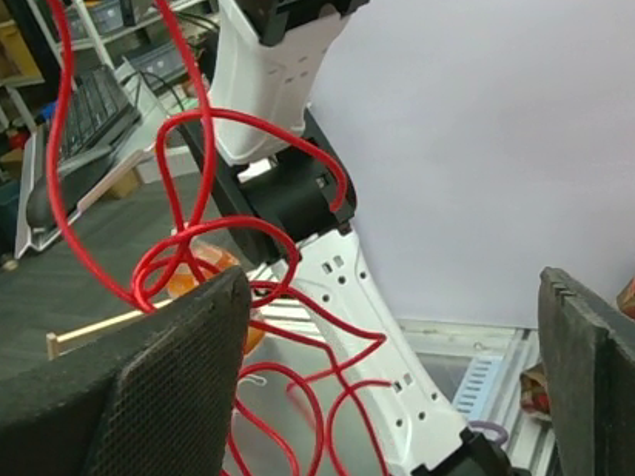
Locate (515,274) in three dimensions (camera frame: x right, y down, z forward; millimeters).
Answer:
(241, 45, 782)

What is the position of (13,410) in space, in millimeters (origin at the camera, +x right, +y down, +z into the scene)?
(-31, 18, 76)

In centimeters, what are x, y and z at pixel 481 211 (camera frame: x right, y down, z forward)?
(19.4, -3.1, 76.0)

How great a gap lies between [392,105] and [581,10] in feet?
0.79

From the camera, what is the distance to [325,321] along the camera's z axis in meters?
0.52

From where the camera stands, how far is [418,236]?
0.83 metres

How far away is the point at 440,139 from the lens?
0.73 m

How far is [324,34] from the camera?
359 millimetres

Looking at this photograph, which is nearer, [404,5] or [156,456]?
[156,456]

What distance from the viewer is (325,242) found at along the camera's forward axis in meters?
0.51

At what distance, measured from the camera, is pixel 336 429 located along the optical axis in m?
0.78

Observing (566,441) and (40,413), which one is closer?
(40,413)

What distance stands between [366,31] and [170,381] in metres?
0.66

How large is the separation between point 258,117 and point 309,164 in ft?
0.33

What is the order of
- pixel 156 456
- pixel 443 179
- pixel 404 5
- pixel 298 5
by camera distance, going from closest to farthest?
pixel 156 456 → pixel 298 5 → pixel 404 5 → pixel 443 179

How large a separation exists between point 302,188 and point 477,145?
11.25 inches

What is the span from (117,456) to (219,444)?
1.75 inches

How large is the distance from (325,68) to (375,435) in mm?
424

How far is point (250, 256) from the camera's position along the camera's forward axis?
0.52 meters

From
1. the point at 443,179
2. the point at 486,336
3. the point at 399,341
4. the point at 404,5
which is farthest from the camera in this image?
the point at 486,336

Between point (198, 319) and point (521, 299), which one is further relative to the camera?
point (521, 299)

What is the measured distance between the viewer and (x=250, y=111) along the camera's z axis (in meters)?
0.42

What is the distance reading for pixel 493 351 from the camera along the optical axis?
0.80 metres
